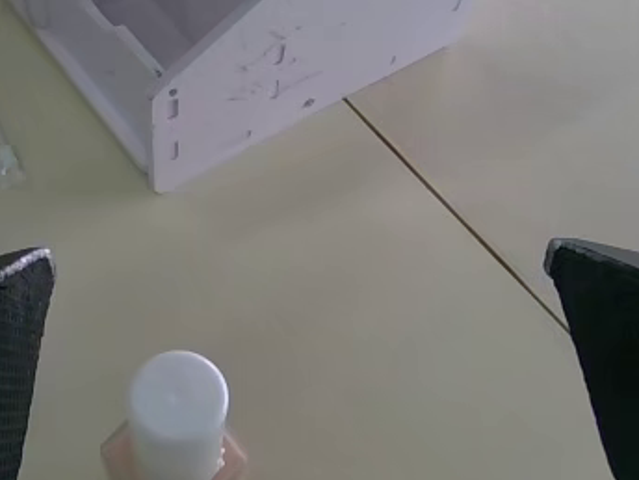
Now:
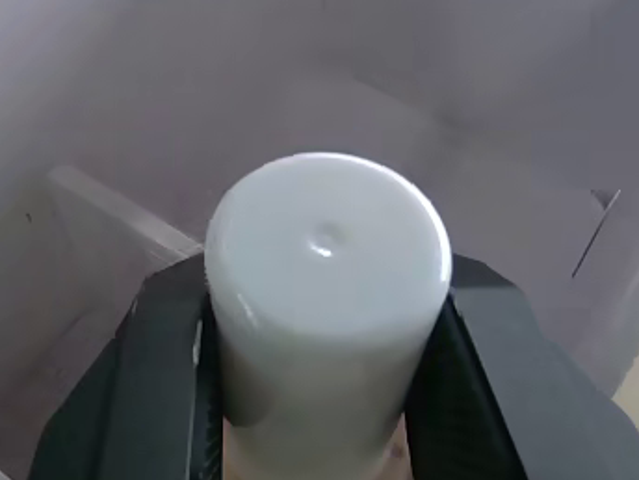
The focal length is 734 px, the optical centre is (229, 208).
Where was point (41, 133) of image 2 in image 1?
out of view
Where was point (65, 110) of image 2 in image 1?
out of view
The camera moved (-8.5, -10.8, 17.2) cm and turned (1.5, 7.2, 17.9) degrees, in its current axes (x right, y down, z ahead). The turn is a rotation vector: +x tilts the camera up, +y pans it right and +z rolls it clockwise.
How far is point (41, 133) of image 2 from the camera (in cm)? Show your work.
Same point in image 1: out of view, so can't triangulate
Estimated depth ≈ 15.6 cm
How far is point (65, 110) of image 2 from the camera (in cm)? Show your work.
Same point in image 1: out of view, so can't triangulate
Estimated depth ≈ 16.0 cm
